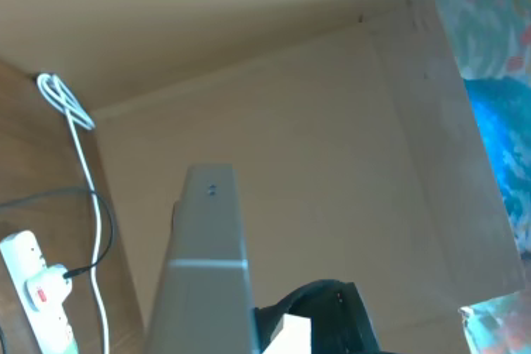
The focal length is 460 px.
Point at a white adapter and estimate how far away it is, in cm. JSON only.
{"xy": [42, 285], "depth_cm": 59.1}
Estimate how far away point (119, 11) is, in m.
0.694
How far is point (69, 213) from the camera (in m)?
0.820
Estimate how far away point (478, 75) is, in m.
2.283
